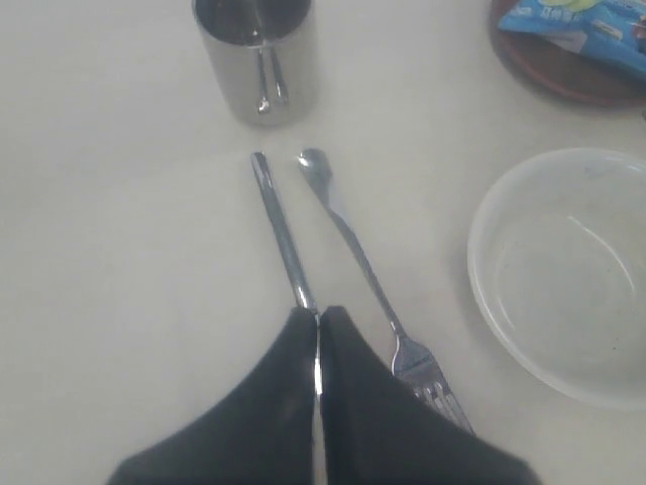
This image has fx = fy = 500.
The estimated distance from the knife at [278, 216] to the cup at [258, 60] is 4 in.
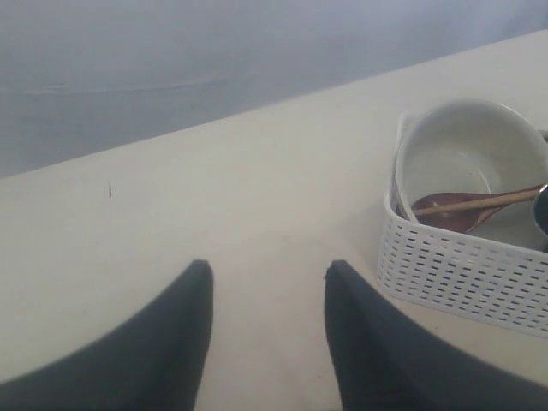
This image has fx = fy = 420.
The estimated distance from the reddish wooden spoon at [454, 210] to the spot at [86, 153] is 18 in.
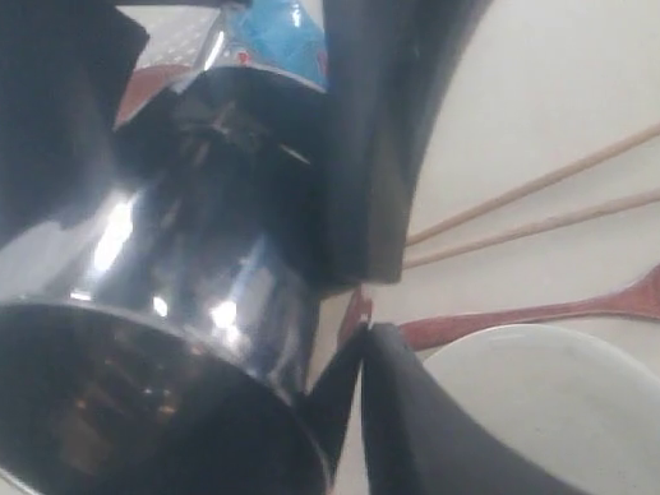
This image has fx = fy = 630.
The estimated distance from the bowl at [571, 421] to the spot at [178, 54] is 13 in.
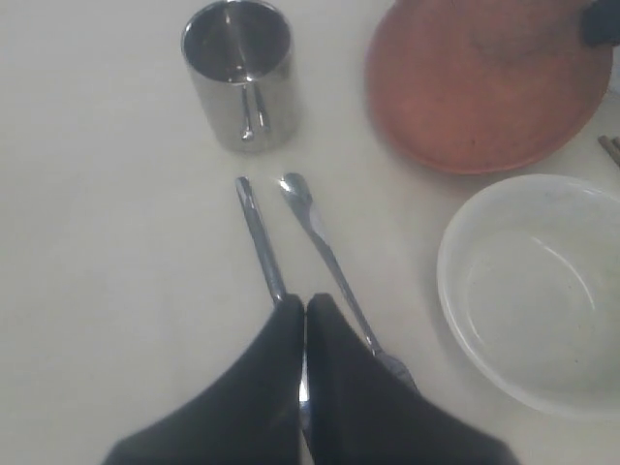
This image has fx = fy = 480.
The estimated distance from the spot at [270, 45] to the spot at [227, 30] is 1 in.
